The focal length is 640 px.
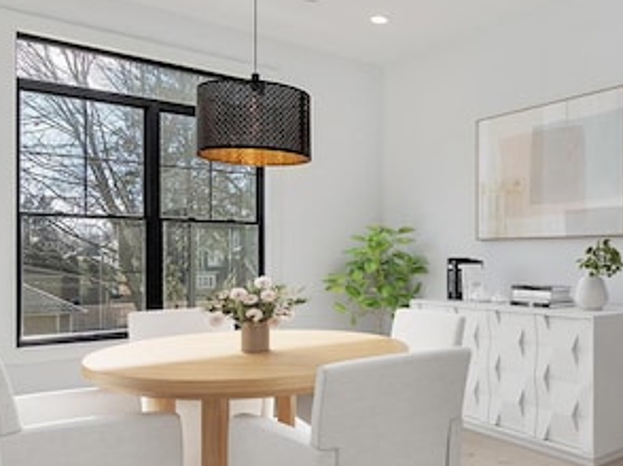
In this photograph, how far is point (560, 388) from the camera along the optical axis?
3.13 metres

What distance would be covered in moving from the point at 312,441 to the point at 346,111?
4.10m

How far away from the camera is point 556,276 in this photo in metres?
3.86

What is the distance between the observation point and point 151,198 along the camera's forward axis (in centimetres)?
462

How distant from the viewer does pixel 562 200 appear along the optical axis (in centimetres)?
380

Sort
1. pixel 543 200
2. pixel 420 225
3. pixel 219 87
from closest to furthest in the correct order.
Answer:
1. pixel 219 87
2. pixel 543 200
3. pixel 420 225

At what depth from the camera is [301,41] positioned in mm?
5041

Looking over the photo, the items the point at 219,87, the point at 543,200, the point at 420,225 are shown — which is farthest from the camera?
the point at 420,225

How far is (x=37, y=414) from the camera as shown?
7.39 ft

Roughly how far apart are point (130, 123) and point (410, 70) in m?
2.13

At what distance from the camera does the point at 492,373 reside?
140 inches

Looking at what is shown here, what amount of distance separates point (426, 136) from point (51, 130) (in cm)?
253

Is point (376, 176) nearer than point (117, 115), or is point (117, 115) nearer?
point (117, 115)

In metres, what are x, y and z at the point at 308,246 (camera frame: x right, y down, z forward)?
(0.01, 0.11, 5.10)

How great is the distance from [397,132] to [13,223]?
278 cm

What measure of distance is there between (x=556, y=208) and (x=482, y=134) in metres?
0.87

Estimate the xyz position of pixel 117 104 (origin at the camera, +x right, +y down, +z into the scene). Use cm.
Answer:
(-119, -82, 457)

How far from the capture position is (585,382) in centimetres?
298

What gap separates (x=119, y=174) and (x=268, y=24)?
4.72 ft

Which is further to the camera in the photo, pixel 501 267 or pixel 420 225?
pixel 420 225

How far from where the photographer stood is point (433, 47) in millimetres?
4960

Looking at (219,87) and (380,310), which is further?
(380,310)

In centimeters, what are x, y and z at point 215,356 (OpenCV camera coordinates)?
(-32, 44, 236)
